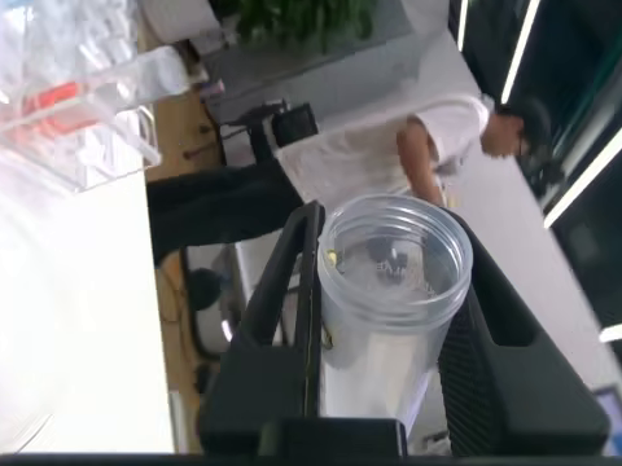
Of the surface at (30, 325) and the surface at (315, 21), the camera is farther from the surface at (315, 21).
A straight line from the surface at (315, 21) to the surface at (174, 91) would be 262 centimeters long.
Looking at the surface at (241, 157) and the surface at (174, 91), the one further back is the surface at (241, 157).
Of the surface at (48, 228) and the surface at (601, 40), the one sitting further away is the surface at (601, 40).
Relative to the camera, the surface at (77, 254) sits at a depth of 33 centimeters.
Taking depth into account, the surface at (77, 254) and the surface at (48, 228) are 3 centimeters apart.
